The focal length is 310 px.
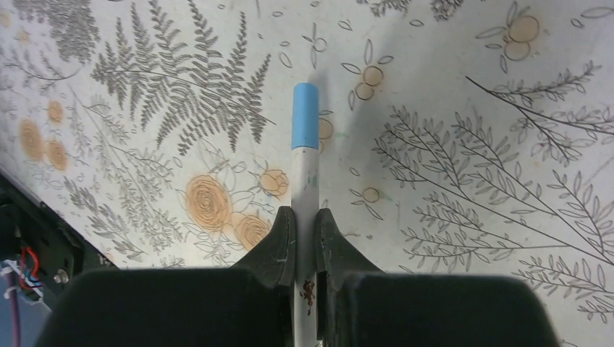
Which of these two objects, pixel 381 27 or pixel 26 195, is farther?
pixel 26 195

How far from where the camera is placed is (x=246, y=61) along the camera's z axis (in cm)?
17.6

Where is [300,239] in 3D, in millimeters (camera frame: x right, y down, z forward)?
(-3, 20, 102)

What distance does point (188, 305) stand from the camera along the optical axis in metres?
0.03

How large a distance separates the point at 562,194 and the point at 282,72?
140 millimetres

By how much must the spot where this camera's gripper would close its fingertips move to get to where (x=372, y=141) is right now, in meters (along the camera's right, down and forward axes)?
(0.032, -0.036, 0.006)

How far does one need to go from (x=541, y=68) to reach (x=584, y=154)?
1.48 inches

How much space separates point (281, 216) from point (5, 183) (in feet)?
1.19

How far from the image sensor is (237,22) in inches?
6.81

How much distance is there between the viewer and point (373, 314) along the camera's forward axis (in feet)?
0.10

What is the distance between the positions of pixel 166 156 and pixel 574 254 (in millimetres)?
234

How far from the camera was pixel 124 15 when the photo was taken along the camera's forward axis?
208 mm

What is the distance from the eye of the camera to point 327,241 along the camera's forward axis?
0.326ft

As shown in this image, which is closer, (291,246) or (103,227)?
(291,246)

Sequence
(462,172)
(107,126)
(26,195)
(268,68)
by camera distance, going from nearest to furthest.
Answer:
(462,172) < (268,68) < (107,126) < (26,195)

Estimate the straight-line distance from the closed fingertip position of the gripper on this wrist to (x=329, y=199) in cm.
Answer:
2.5

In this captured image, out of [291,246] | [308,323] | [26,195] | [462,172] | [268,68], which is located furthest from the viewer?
[26,195]

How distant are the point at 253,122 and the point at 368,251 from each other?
0.320ft

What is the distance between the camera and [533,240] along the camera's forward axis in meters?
0.13

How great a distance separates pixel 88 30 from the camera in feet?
0.74

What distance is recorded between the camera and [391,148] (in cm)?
15.2

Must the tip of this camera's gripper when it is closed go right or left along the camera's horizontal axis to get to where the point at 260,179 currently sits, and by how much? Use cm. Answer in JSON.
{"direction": "left", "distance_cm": 2.9}

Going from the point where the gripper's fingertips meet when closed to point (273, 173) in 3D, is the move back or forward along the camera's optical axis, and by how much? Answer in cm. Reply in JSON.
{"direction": "forward", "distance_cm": 3.4}

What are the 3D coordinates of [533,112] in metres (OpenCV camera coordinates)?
(0.090, -0.026, 0.125)

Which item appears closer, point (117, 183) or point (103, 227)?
point (117, 183)

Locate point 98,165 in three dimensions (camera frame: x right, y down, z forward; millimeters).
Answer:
(-174, -9, 254)

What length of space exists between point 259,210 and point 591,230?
160mm
